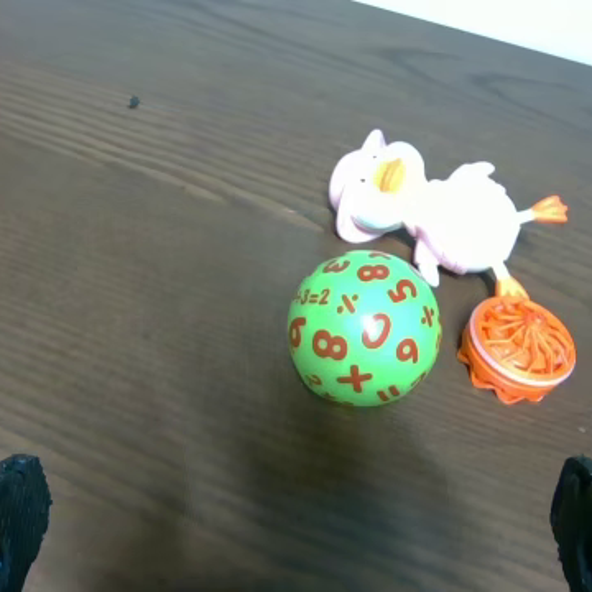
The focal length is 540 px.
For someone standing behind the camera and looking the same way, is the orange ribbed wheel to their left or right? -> right
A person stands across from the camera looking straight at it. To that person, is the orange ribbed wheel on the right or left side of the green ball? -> left
